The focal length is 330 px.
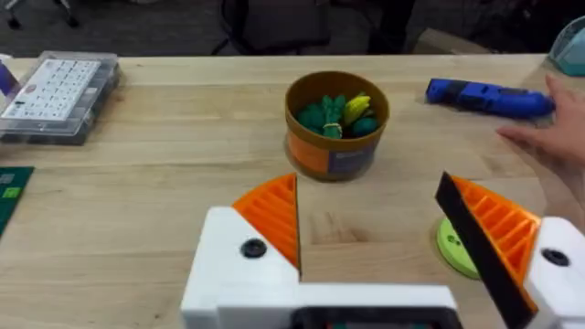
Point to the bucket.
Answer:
[336,128]

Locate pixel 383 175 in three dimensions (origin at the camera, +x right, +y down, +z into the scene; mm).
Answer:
(144, 13, 512)

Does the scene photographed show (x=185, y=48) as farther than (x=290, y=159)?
Yes

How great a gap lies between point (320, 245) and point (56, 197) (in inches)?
15.42

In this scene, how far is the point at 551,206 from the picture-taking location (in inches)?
20.38

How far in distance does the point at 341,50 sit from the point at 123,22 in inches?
54.30

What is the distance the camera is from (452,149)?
521mm

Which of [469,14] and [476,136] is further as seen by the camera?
[469,14]

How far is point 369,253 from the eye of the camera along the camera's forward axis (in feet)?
1.645

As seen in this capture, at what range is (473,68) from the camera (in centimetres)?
53.2

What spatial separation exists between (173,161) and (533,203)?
556 mm

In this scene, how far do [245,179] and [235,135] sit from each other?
0.069 meters

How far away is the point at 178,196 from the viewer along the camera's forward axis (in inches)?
19.49

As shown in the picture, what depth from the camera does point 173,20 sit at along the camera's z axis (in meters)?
2.122

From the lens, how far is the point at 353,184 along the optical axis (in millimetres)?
509

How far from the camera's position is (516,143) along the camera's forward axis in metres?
0.523

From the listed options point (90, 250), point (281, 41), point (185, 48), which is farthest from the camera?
point (185, 48)

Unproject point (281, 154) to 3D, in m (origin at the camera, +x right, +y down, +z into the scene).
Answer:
(-0.012, -0.020, 0.507)
